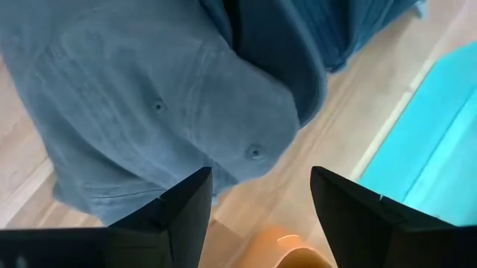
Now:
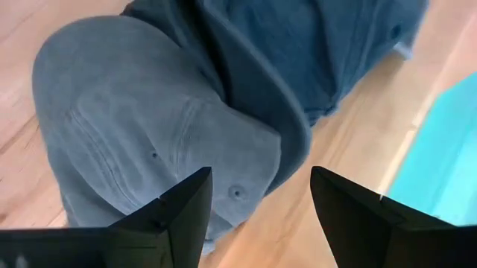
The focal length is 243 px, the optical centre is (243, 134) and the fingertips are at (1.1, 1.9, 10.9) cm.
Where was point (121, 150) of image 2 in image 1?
[118, 98]
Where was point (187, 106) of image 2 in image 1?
[201, 53]
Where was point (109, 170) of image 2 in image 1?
[106, 121]
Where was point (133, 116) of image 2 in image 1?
[136, 61]
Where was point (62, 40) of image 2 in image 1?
out of view
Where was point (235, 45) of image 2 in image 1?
out of view
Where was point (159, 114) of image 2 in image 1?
[167, 60]
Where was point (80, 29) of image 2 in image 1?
out of view
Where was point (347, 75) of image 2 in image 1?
[364, 29]
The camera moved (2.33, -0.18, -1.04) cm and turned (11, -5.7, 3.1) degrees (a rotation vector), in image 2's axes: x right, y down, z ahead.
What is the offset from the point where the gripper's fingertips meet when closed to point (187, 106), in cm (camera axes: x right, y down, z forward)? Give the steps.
Match in image 1: (201, 53)
Lens distortion: small
With the camera's turn undone = (201, 53) rotated by (-11, 5.7, -3.1) degrees = (224, 105)
Shift in x = 224 - 187 = 37 px
Pixels from centre = 224 - 243 = -19 px
Depth = (focal length * move right - pixels from centre * move ahead) / shift = (243 * 2.33 - (-19) * (-1.04)) / 37 = (566.19 - 19.76) / 37 = 546.43 / 37 = 14.8 cm
Right of the camera = (x - centre x) * depth / focal length = (187 - 243) * 14.8 / 243 = -3.4 cm
Down from the camera = (y - centre y) * depth / focal length = (106 - 134) * 14.8 / 243 = -1.7 cm
Offset = (right, down, depth) - fingertips = (-3.4, -1.7, 14.8) - (1.1, 1.9, 10.9) = (-4.5, -3.6, 3.9) cm
Between the fingers? no
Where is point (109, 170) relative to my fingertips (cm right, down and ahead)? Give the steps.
Match in image 1: (106, 121)
Lens distortion: small
With the camera's turn undone = (106, 121) rotated by (-11, 5.7, -3.1) degrees = (136, 174)
Shift in x = 136 - 109 = 27 px
Pixels from centre = 136 - 243 = -107 px
Depth = (focal length * move right - pixels from centre * move ahead) / shift = (243 * 2.33 - (-107) * (-1.04)) / 27 = (566.19 - 111.28) / 27 = 454.91 / 27 = 16.8 cm
Right of the camera = (x - centre x) * depth / focal length = (109 - 243) * 16.8 / 243 = -9.3 cm
Down from the camera = (y - centre y) * depth / focal length = (170 - 134) * 16.8 / 243 = 2.5 cm
Offset = (right, down, depth) - fingertips = (-9.3, 2.5, 16.8) - (1.1, 1.9, 10.9) = (-10.4, 0.6, 5.9) cm
Between the fingers? no
